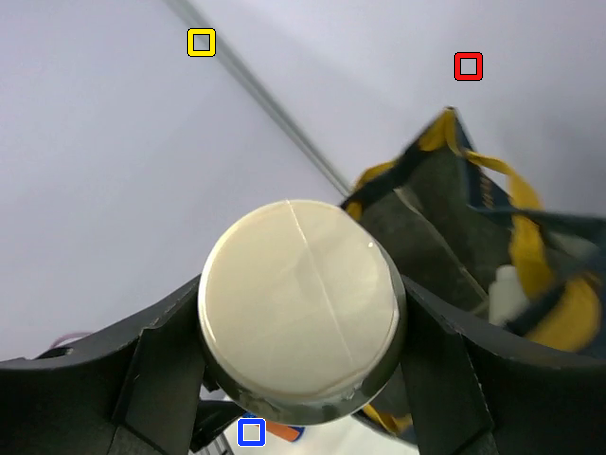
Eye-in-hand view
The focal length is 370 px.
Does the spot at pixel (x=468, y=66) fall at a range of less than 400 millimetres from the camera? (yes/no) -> No.
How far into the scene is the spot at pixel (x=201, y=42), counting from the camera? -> It's roughly 839 millimetres from the lens.
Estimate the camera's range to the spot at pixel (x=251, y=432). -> It's roughly 853 millimetres from the lens.
